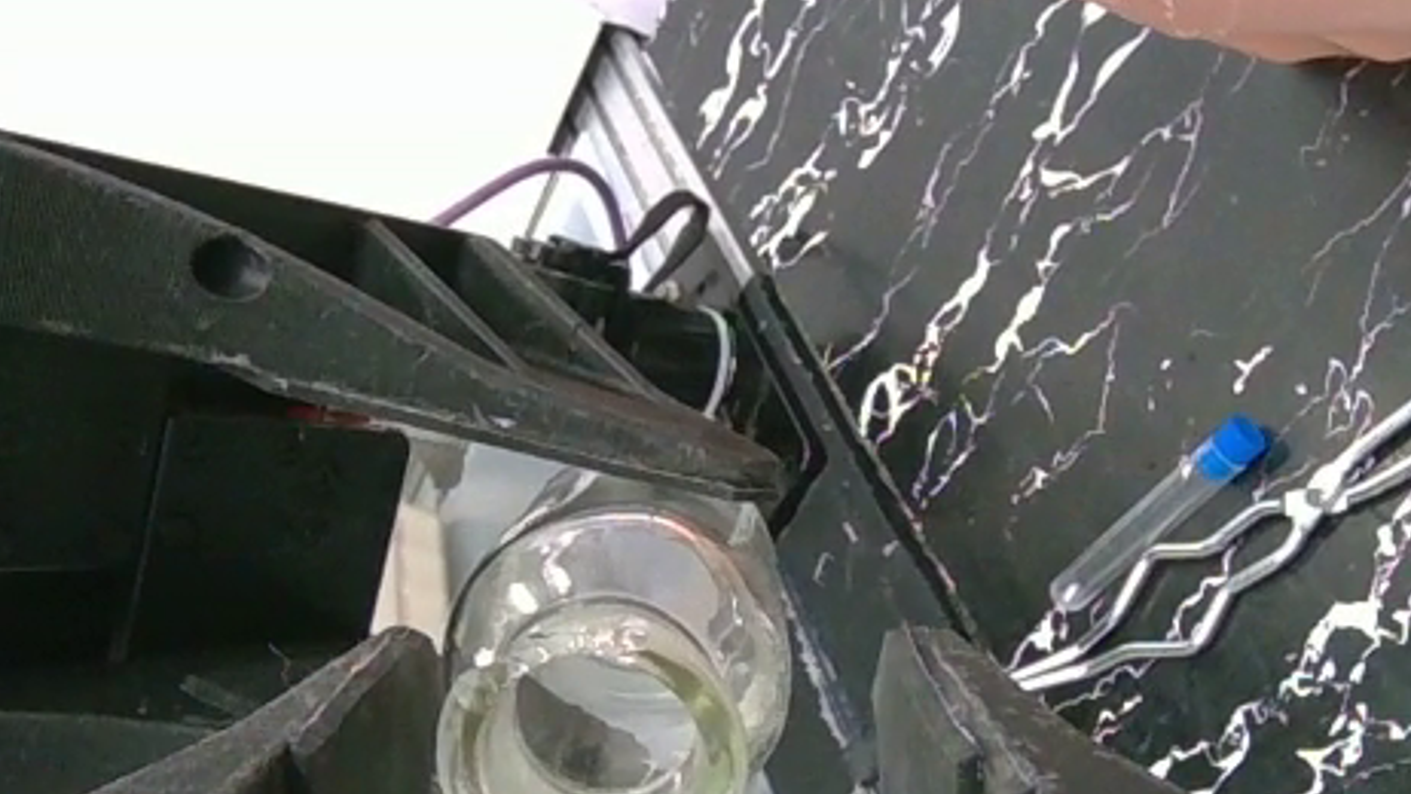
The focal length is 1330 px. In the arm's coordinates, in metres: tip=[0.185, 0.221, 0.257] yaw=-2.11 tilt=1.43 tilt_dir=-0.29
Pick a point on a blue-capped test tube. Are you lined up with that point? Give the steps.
Blue-capped test tube: pixel (1235, 447)
Where the gripper would land if lowered vertically: (672, 648)
Error right in the picture ≈ -0.082 m (measured in the arm's xy plane; from this camera angle, the point appears right of the landing spot)
Error up in the picture ≈ 0.114 m
Picture right, in the arm's axes = (cos(yaw), sin(yaw)) = (cos(-2.11), sin(-2.11)) = (-0.513, -0.858)
Picture up, in the arm's axes = (-sin(yaw), cos(yaw)) = (0.858, -0.513)
Move = error right · picture right + error up · picture up = -0.082 · (-0.513, -0.858) + 0.114 · (0.858, -0.513) = (0.140, 0.012) m
Goal = tip + move = (0.185, 0.221) + (0.140, 0.012) = (0.325, 0.233) m
Distance to move = √(0.140² + 0.012²) = 0.141 m
Lined up (within 0.02 m)? 0.141 ≥ 0.02, so no
